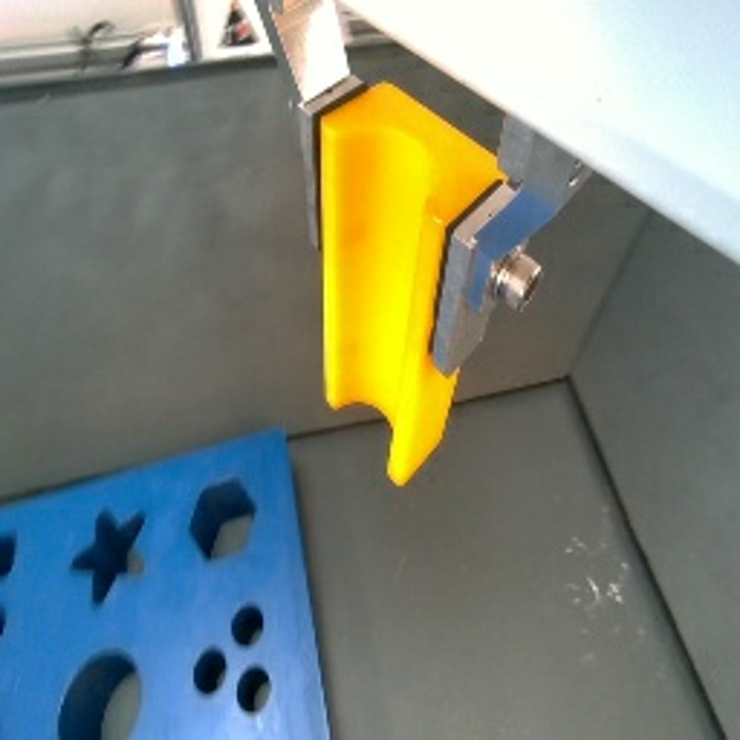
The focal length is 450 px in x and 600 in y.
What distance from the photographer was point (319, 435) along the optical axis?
376 millimetres

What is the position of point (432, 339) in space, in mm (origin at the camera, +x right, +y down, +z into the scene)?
(20, -7, 131)

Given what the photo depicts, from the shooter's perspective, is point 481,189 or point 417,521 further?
point 417,521

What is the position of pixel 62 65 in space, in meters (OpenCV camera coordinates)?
(-0.366, -0.283, 0.549)

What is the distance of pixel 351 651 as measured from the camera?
0.305 m

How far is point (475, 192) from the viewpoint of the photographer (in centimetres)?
11.5

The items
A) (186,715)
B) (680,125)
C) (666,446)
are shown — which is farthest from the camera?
(666,446)

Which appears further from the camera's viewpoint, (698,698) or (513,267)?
(698,698)

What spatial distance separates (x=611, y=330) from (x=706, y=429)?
0.091 m

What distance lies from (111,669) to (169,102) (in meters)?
0.280

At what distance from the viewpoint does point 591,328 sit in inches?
15.36

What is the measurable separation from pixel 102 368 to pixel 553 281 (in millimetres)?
360

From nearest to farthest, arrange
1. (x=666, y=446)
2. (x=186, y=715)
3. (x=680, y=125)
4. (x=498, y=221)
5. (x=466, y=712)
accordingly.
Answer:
(x=680, y=125), (x=498, y=221), (x=186, y=715), (x=466, y=712), (x=666, y=446)

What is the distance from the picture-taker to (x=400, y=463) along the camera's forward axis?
0.174 metres

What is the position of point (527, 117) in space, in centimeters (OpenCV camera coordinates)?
(2.9, -3.3, 7.7)

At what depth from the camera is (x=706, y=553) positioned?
0.989 feet

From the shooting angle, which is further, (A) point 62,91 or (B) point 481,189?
(A) point 62,91

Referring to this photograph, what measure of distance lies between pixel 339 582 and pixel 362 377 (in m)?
0.178

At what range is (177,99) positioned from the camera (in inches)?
12.33

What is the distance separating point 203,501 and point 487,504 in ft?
0.689

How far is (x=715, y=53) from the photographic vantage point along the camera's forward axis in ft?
0.190

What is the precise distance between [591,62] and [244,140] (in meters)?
0.298

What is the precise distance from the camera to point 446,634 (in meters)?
0.310
